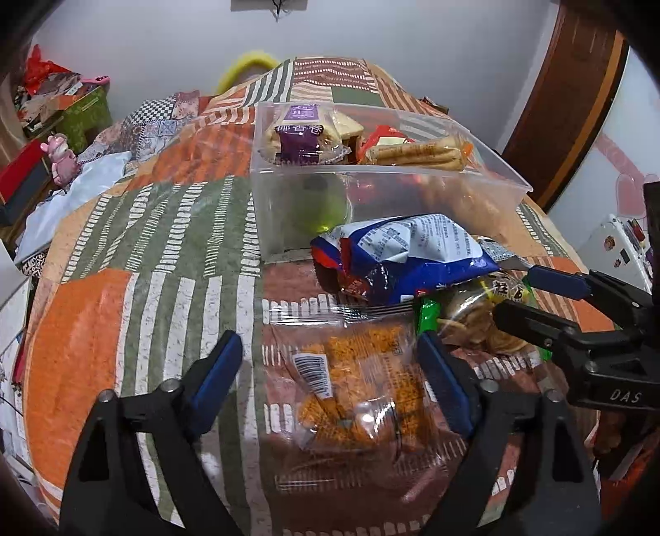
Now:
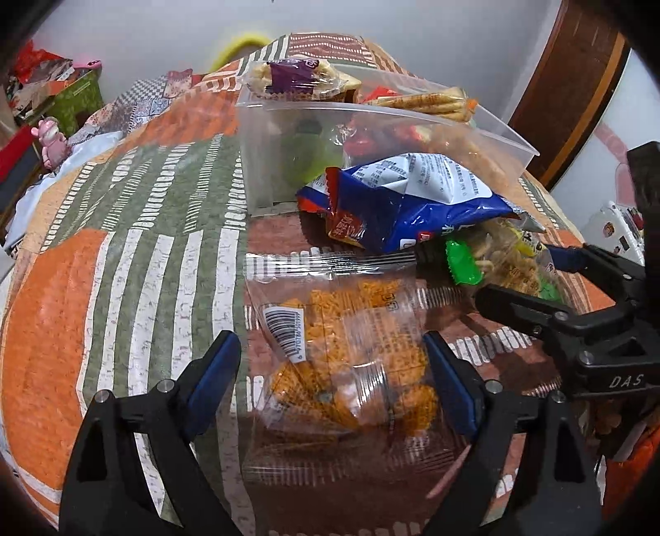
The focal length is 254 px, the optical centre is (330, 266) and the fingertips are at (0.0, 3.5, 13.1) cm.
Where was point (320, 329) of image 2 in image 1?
[340, 371]
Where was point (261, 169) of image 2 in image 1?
[272, 219]
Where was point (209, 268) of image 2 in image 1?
[230, 312]
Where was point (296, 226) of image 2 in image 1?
[305, 273]
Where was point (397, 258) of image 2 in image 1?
[398, 308]
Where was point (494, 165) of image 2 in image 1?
[489, 205]
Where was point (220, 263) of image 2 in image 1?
[239, 308]
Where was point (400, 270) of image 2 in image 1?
[401, 317]
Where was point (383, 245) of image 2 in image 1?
[386, 300]
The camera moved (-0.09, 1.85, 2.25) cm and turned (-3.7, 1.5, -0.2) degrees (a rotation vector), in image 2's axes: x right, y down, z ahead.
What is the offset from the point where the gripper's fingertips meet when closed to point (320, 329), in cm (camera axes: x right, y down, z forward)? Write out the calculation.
In image 1: (340, 371)
Lens distortion: too large to triangulate
Depth by eye ≈ 10.8 cm
Right of the camera = (x - centre x) * depth / focal length = (320 - 330) * 10.8 / 254 = -0.4 cm
Down from the camera = (y - centre y) * depth / focal length = (329 - 266) * 10.8 / 254 = 2.7 cm
Offset = (right, down, depth) - fingertips = (-0.4, 2.7, 10.8) - (0.0, 3.5, 13.1) = (-0.4, -0.8, -2.3) cm
Between the fingers? maybe
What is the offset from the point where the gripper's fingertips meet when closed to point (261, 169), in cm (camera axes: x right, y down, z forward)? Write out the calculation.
In image 1: (272, 219)
Lens distortion: too large to triangulate
Depth by eye ≈ 13.9 cm
Right of the camera ≈ -4.1 cm
Down from the camera ≈ -5.8 cm
Offset = (right, down, depth) - fingertips = (-4.1, -5.8, 13.9) - (0.0, 3.5, 13.1) = (-4.1, -9.3, 0.8) cm
Between the fingers? no
